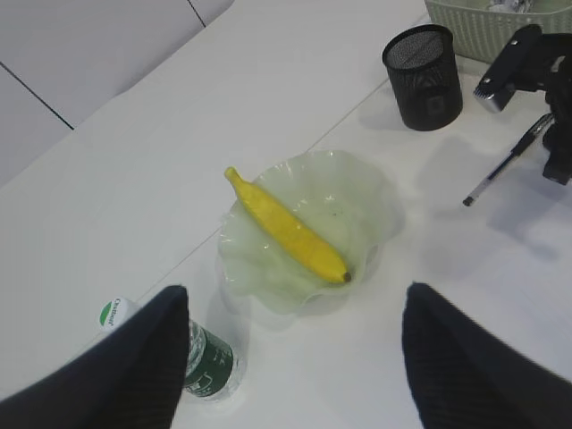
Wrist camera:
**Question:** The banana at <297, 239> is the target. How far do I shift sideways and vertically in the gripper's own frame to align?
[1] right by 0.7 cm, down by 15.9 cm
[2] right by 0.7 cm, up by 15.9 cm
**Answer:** [1]

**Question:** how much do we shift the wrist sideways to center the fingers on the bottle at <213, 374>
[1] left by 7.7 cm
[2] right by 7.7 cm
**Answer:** [1]

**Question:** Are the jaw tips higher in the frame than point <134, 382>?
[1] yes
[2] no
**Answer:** [1]

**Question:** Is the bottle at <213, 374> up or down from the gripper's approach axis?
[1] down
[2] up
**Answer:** [1]

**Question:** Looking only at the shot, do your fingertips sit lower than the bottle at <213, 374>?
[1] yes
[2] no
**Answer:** [2]

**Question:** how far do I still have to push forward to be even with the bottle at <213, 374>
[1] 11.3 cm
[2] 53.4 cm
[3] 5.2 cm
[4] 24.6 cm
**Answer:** [4]

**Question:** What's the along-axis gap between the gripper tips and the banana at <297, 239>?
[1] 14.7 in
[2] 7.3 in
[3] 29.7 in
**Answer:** [1]

